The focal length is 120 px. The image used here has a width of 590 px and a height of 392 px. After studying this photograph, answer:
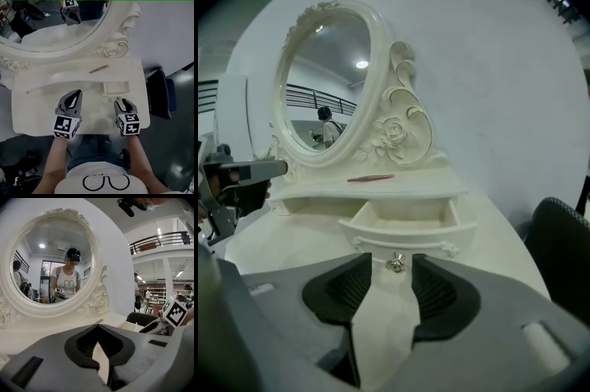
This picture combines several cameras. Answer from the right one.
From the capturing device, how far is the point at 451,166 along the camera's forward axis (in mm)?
279

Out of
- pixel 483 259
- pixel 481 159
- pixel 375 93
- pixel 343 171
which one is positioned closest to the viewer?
pixel 483 259

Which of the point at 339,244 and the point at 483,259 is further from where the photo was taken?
the point at 339,244

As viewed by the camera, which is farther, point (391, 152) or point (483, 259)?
point (391, 152)

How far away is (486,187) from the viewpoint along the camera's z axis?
27.1 cm

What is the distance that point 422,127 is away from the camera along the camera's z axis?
231 mm

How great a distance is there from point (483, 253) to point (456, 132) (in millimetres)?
267

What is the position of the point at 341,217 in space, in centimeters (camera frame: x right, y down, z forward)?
(-14.6, 5.9, 30.3)

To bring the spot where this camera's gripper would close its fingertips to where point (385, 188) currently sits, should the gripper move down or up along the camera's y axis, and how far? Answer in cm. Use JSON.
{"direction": "up", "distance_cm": 6.5}

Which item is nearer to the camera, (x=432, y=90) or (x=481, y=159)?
(x=432, y=90)

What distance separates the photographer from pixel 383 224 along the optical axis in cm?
21.8

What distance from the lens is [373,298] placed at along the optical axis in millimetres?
121

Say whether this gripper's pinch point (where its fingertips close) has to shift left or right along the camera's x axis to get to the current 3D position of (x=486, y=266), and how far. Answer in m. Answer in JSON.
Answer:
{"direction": "right", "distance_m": 0.144}

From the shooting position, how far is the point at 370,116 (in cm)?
24.2

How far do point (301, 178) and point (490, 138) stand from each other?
25.73 inches

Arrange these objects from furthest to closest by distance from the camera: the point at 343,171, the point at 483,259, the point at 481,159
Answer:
the point at 343,171 > the point at 481,159 > the point at 483,259

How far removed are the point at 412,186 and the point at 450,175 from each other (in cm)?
8.8

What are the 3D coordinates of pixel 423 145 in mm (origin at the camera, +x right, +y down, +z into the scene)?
(69, -115, 248)

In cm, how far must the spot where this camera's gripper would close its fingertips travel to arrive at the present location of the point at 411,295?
8.0

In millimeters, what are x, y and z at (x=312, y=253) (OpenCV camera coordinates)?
(-170, 121, 196)

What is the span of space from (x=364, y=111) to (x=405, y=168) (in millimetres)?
175

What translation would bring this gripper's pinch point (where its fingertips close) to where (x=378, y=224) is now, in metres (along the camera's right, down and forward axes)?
(-0.022, 0.002, 0.113)

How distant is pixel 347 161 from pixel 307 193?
145 mm

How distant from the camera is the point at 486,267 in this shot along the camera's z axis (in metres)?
0.125

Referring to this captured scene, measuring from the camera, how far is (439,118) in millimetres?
242

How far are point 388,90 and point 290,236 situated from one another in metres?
0.453

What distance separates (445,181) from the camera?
188 millimetres
